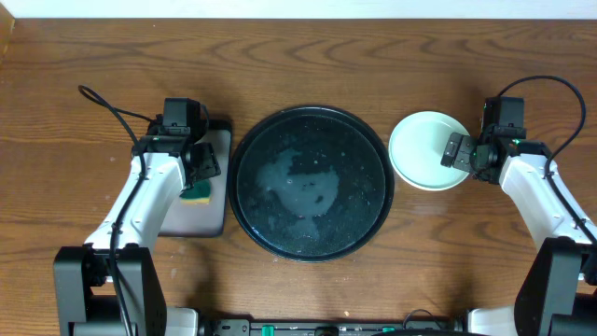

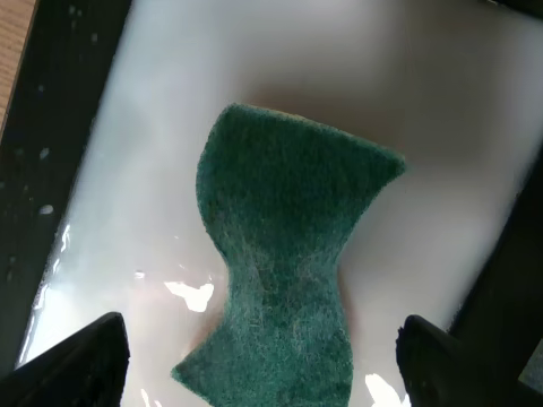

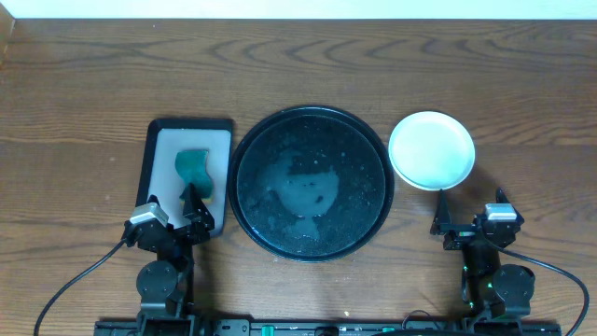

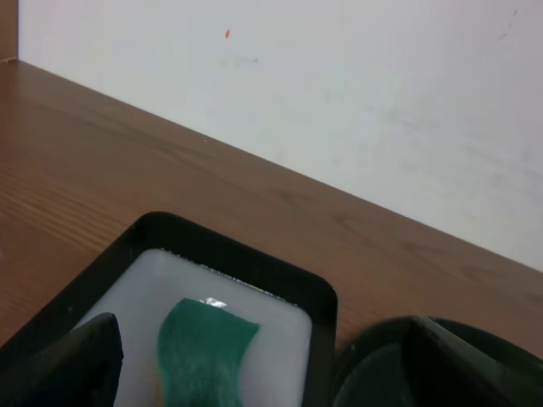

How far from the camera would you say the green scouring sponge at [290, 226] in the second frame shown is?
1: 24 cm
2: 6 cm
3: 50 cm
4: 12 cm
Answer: 4
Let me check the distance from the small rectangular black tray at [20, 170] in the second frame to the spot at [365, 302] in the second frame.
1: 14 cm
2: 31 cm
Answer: 1
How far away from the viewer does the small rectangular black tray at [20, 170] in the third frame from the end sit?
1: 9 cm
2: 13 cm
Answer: 2
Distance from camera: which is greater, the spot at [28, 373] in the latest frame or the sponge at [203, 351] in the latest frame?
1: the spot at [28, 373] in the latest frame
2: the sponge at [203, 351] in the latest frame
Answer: 2
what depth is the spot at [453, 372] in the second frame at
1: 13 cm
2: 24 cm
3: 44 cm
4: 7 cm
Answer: 4
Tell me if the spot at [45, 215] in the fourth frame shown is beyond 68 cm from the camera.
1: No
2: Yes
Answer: 1
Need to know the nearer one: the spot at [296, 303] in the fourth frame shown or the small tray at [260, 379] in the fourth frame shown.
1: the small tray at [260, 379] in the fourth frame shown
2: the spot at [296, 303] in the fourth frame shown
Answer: 1
